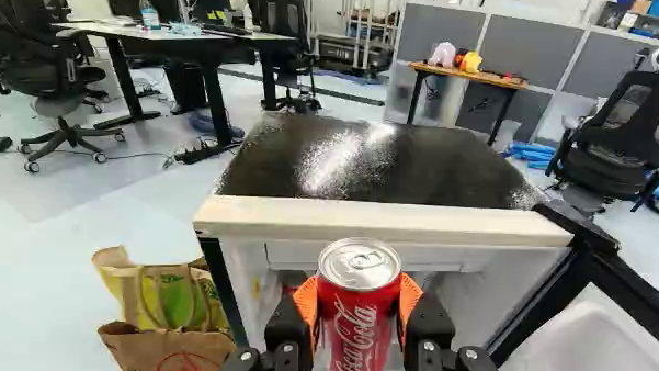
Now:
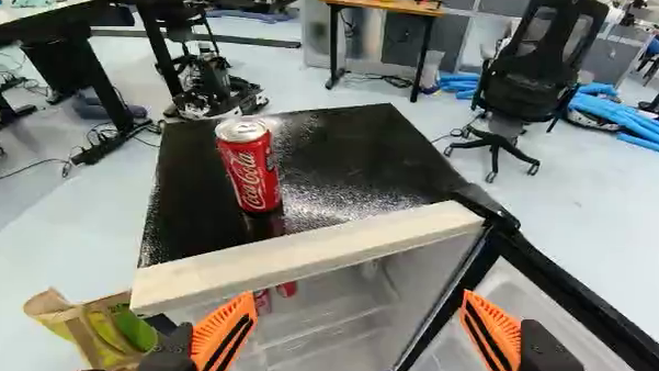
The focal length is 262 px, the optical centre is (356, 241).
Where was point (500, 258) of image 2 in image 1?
[589, 285]
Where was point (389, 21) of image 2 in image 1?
[470, 90]
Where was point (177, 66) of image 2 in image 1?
[278, 104]
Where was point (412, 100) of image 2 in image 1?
hidden
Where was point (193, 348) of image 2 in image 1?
moved
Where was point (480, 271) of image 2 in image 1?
[563, 299]
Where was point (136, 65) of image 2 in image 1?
[247, 99]
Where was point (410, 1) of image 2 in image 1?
[494, 75]
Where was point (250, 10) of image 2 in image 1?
[347, 73]
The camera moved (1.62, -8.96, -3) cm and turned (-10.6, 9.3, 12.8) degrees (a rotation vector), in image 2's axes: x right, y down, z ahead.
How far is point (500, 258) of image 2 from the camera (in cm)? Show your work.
Same point in image 1: (589, 285)
Lens distortion: small
Without the rotation = (589, 285) rotated by (10.6, -9.3, -12.8) degrees = (521, 192)
Shift in y = 192 - 258 = -66 px
Pixels from centre = 192 - 241 = -49 px
Depth = (focal length * move down - pixels from centre * move ahead) / shift = (262 * (-8.96) - (-49) * (-3)) / (-66) = (-2347.52 - 147) / (-66) = -2494.52 / (-66) = 37.8 cm
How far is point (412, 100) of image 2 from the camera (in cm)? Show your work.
Same point in image 1: hidden, so can't triangulate
Estimated depth ~ 261.8 cm
